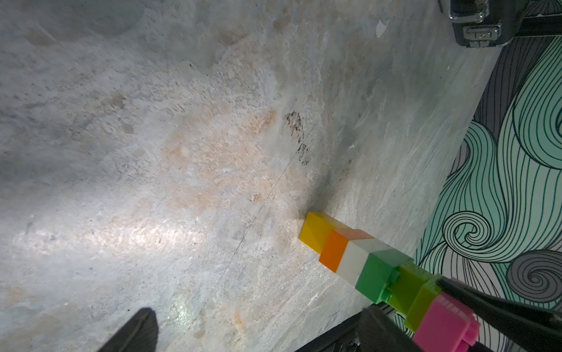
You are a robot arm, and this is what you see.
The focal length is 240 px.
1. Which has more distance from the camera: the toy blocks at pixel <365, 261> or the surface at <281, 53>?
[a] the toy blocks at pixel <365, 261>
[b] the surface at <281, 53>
[a]
